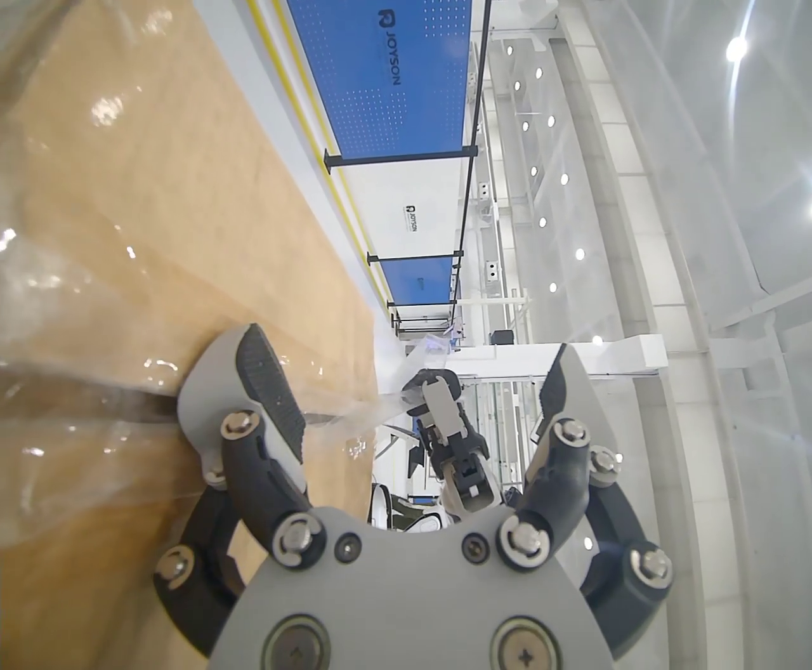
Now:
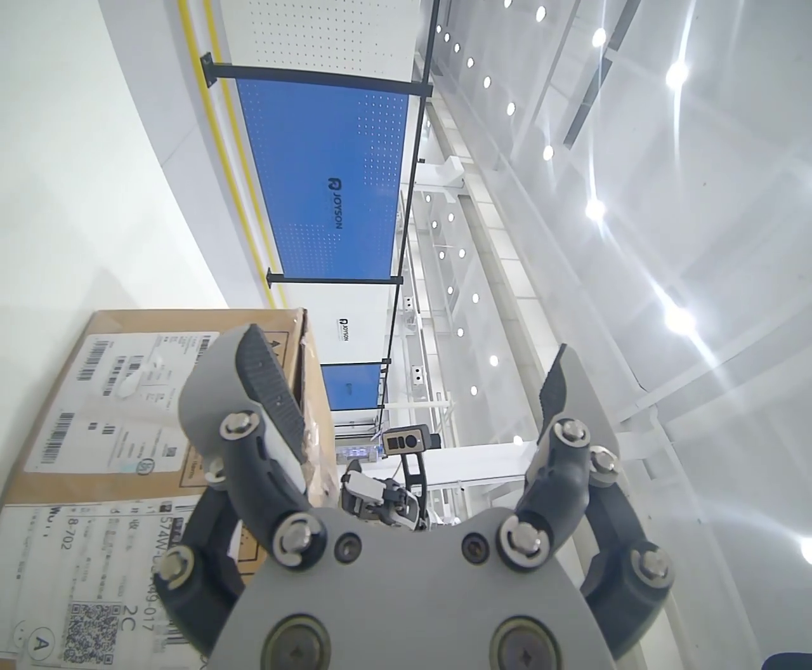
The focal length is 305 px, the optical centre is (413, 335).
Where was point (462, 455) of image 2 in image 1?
[535, 352]
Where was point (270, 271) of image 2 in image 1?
[327, 153]
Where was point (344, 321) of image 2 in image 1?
[411, 208]
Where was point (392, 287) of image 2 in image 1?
[464, 161]
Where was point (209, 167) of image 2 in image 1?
[236, 19]
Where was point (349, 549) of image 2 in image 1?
on the gripper
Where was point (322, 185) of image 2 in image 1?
[371, 23]
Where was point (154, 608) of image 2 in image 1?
out of view
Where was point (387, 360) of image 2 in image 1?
[459, 253]
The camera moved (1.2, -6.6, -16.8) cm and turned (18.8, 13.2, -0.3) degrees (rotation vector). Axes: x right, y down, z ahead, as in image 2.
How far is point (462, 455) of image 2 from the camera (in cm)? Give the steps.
In image 1: (535, 352)
Lens distortion: small
With the camera's turn undone = (535, 352) rotated by (-18.8, -13.2, 0.3) degrees = (464, 454)
Shift in x = 464 - 462 = 2 px, too small to triangulate
Depth ~ 525.3 cm
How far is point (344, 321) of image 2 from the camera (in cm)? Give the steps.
In image 1: (411, 208)
Lens distortion: small
With the camera's turn undone = (411, 208) rotated by (-18.8, -13.2, 0.3) degrees = (342, 313)
Shift in y = 313 - 321 = -8 px, too small to triangulate
Depth ~ 310.5 cm
